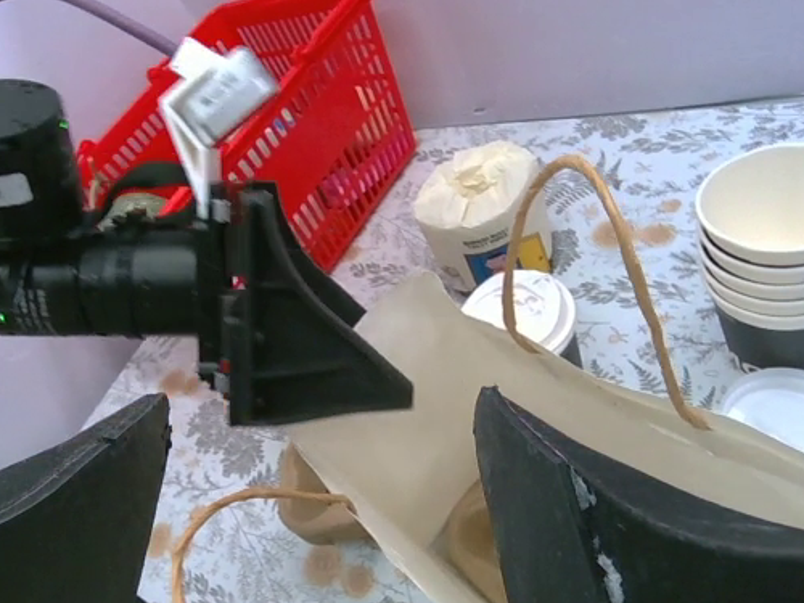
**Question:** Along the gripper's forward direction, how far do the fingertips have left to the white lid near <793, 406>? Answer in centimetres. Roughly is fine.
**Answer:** 15 cm

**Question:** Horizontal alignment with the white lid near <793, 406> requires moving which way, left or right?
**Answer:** right

